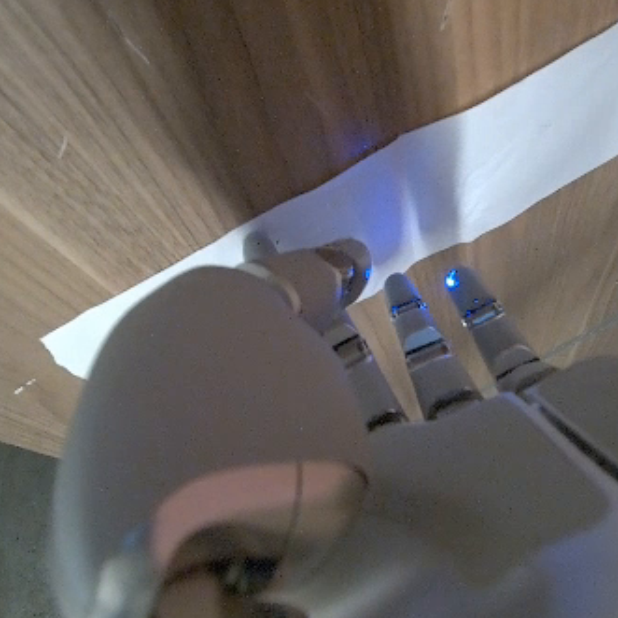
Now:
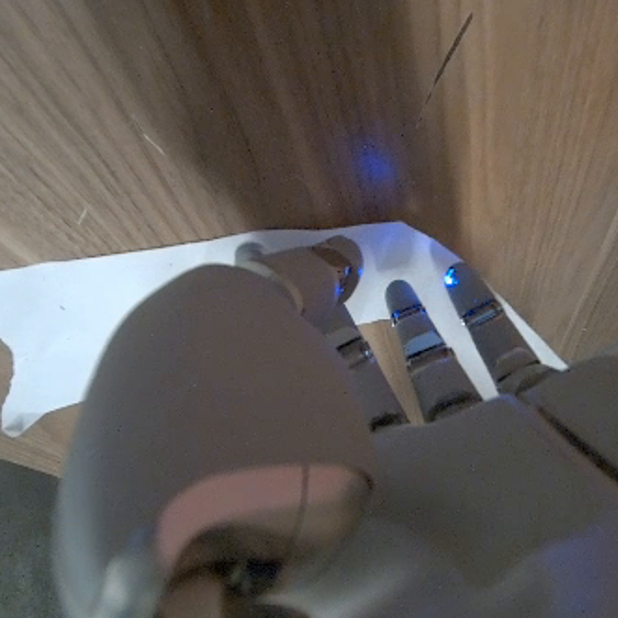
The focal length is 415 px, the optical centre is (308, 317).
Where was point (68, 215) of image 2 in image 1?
[47, 150]
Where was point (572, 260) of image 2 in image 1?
[610, 199]
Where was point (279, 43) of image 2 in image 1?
out of view
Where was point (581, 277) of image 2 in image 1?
out of view
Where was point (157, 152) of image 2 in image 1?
[144, 66]
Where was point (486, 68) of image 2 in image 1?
out of view
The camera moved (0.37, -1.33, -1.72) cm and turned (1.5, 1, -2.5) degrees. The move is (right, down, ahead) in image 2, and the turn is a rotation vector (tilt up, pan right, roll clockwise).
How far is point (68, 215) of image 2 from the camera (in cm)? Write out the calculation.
In image 1: (47, 150)
Lens distortion: small, but non-square pixels can throw off triangulation
Estimated depth ≈ 13.4 cm
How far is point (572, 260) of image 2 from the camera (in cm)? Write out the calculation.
In image 1: (610, 199)
Lens distortion: small, but non-square pixels can throw off triangulation
Estimated depth ≈ 22.9 cm
